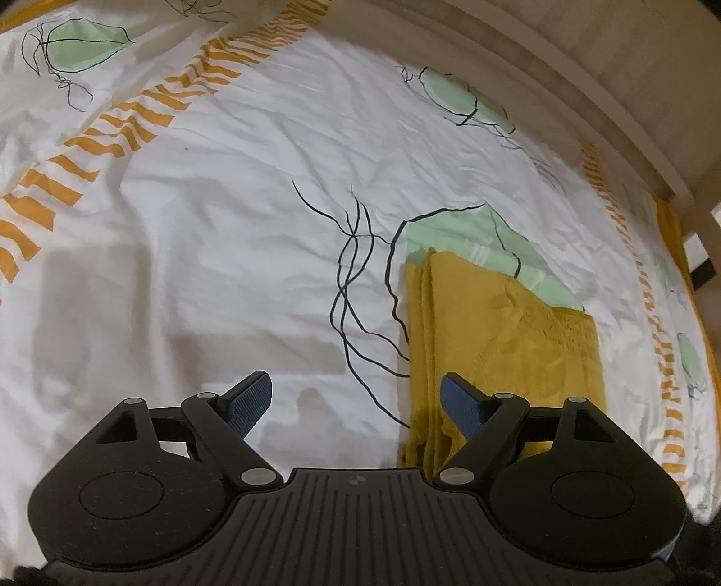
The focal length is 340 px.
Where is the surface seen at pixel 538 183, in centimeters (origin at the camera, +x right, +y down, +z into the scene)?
(30.2, -19.7, 47.4)

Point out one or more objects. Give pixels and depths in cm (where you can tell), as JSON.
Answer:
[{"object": "orange striped band", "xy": [149, 117]}, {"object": "yellow garment", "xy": [504, 342]}, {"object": "white bedsheet", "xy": [225, 248], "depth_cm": 22.4}]

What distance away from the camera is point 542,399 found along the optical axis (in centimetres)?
25.2

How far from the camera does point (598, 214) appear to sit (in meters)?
0.536

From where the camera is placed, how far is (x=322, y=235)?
270 millimetres

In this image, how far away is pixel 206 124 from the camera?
28.5 cm

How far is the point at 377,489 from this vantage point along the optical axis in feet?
0.190

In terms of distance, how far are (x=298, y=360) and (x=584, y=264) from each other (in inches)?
17.02

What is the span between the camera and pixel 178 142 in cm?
26.3

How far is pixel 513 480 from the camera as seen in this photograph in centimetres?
5.7

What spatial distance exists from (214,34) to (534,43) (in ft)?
2.769

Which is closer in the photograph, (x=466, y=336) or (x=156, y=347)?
(x=156, y=347)

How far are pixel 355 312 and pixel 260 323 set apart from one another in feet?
0.228

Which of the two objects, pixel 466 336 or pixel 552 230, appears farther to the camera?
pixel 552 230

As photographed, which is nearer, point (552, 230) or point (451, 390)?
point (451, 390)

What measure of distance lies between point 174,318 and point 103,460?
0.141 metres

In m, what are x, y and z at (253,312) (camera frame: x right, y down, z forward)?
(-0.066, 0.007, 0.208)

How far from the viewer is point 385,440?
198mm
